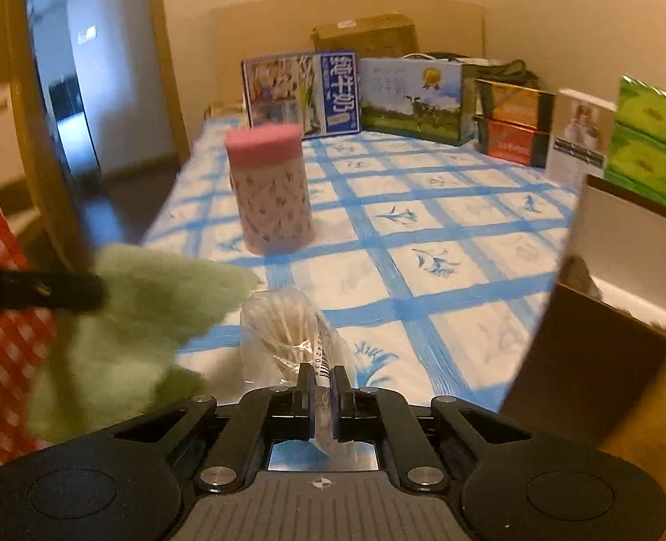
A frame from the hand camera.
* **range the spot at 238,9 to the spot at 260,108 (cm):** 93.1
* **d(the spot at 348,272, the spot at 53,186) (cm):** 190.7
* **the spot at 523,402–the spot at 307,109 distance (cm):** 80.4
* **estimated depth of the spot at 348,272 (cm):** 36.4
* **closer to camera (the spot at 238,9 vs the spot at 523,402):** spot at 523,402
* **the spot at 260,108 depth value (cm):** 77.9
